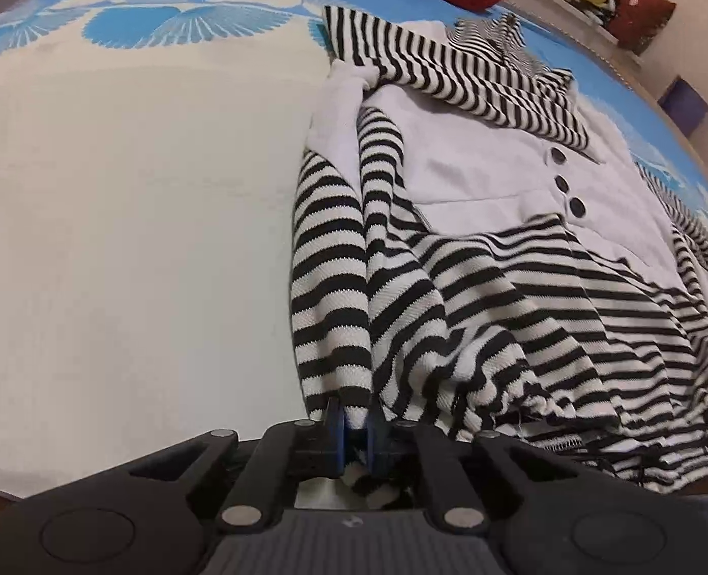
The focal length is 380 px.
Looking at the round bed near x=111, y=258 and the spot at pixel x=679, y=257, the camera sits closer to the round bed near x=111, y=258.
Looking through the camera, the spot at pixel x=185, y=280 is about 18 cm away.
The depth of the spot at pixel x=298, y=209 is 21 cm.
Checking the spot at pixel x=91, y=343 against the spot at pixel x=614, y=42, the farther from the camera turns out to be the spot at pixel x=614, y=42.
